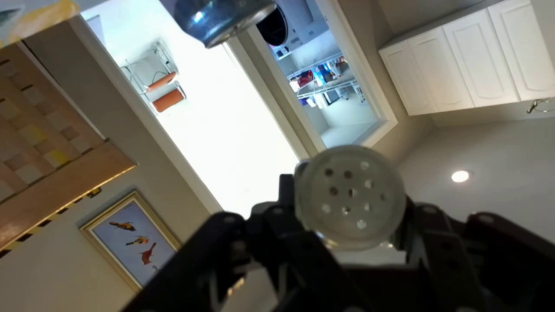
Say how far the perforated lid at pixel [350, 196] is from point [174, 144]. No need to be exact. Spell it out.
two hundred twelve centimetres
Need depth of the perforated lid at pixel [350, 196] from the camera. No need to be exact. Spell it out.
fourteen centimetres
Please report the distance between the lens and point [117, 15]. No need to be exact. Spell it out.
two hundred thirty-nine centimetres
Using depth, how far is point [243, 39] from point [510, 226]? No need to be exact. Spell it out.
two hundred fifty-four centimetres
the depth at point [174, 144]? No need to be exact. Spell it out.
two hundred thirteen centimetres
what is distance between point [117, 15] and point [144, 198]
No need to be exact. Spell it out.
one hundred forty-one centimetres
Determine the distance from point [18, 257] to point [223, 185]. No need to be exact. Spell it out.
one hundred fifty-four centimetres
